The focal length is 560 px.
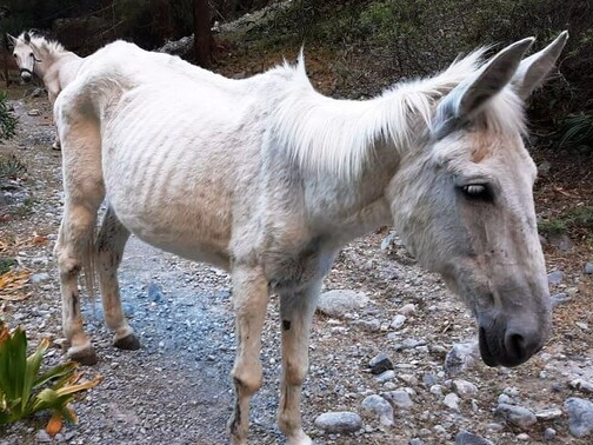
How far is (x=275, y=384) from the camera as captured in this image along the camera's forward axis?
3623 millimetres

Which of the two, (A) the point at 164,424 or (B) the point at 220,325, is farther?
(B) the point at 220,325

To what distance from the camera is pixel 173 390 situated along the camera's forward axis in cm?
350

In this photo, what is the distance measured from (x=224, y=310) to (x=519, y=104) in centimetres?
317

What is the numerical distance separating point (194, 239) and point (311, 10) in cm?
948

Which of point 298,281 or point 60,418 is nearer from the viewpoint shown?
point 298,281

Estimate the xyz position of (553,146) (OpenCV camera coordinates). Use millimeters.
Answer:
(2999, -884, 6644)

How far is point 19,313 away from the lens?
14.5 ft

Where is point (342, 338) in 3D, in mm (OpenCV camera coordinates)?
(348, 870, 4197)

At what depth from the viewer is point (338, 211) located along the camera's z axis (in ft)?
7.46

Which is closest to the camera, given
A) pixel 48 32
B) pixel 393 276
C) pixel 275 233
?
pixel 275 233

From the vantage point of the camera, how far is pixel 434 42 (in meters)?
6.66

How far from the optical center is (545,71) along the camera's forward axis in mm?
2089

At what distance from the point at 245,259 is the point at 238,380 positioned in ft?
1.97

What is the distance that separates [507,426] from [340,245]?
5.46 ft

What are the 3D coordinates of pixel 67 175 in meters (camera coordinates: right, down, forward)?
(-1.47, -0.30, 3.56)

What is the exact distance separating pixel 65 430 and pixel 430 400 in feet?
7.06

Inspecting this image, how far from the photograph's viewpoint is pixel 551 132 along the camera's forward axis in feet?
21.7

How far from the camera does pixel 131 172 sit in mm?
3039

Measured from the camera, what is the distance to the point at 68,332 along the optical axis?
371cm

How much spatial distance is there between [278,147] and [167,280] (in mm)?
2957

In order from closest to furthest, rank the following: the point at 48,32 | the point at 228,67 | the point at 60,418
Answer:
the point at 60,418 < the point at 228,67 < the point at 48,32

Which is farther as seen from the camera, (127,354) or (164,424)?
(127,354)
